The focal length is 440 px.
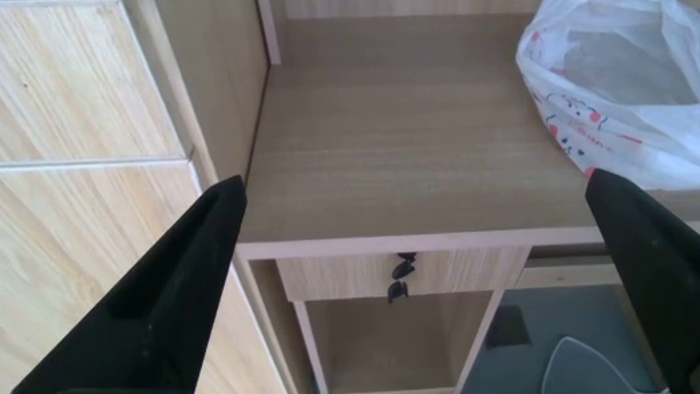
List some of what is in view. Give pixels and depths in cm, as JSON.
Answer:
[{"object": "key", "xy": [400, 276], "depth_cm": 48.4}, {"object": "bag", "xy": [641, 71], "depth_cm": 59.4}]

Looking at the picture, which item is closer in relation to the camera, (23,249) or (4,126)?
(4,126)

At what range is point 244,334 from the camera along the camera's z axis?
2.037ft

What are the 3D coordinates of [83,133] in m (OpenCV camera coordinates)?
(-0.214, -0.051, 0.368)

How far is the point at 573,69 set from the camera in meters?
0.632

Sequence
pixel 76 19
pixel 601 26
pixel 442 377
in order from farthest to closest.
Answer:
pixel 442 377 > pixel 601 26 > pixel 76 19

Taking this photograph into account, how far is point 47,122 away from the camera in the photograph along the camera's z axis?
361 millimetres

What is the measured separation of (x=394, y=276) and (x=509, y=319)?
764mm

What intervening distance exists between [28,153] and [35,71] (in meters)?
0.091

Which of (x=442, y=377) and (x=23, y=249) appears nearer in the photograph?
(x=23, y=249)

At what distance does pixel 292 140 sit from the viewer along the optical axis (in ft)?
1.823

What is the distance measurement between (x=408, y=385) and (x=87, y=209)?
2.260 ft

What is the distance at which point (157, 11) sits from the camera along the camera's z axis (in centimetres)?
30.3

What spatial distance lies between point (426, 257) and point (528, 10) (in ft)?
1.679

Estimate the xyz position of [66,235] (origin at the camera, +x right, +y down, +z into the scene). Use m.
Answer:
(-0.293, 0.040, 0.472)

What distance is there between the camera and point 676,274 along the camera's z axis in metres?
0.086

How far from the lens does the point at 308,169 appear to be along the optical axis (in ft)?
1.712

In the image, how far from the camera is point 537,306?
44.81 inches
